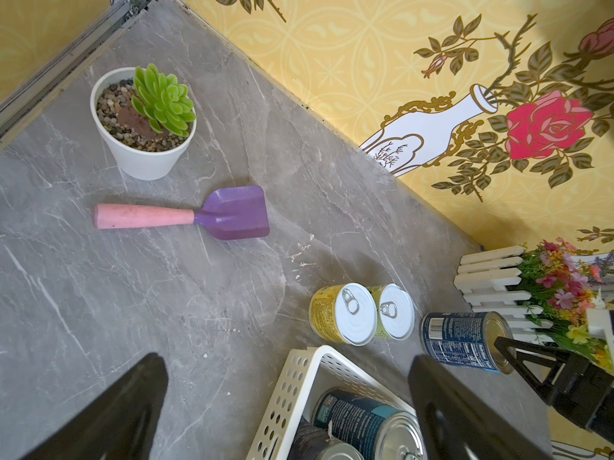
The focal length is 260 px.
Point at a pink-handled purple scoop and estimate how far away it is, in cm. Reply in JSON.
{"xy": [231, 216], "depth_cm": 35.0}
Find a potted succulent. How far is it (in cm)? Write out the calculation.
Position in the image: (142, 106)
Endpoints: (103, 138), (192, 101)
Span in pixels = sqrt((192 - 103)^2 + (138 - 101)^2) = 96 px
Physical span: about 8.7 cm
Distance from the camera = focal length * physical span / span in pixels = 260 * 8.7 / 96 = 23.6 cm
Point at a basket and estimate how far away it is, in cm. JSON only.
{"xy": [303, 385], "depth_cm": 26.3}
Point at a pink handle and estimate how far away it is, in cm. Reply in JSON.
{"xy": [111, 216], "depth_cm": 26.5}
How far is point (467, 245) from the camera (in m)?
0.652
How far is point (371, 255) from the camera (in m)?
0.477
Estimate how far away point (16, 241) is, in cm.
24.8
